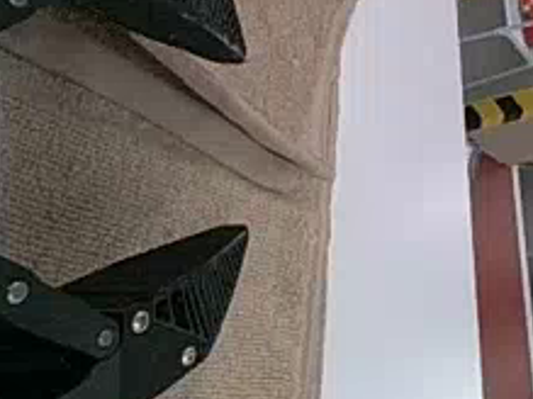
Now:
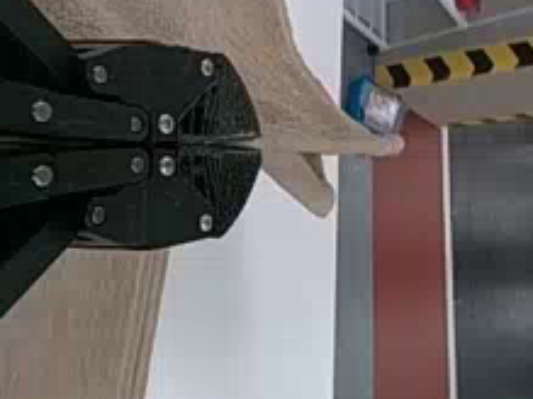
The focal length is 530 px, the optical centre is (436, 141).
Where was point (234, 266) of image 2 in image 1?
out of view
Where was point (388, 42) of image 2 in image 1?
hidden
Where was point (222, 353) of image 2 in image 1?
out of view
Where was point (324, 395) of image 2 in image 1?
out of view
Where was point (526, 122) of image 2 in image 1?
out of view
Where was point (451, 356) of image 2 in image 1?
out of view
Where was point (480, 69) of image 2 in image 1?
out of view
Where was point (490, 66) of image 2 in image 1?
out of view
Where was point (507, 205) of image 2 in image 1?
out of view
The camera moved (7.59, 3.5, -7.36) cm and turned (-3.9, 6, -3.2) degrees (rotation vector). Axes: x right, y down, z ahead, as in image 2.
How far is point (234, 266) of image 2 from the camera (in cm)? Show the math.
Match in image 1: out of view, so can't triangulate
Estimated depth ≈ 38.1 cm
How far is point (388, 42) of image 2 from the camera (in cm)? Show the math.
Match in image 1: hidden, so can't triangulate
Estimated depth ≈ 236.5 cm
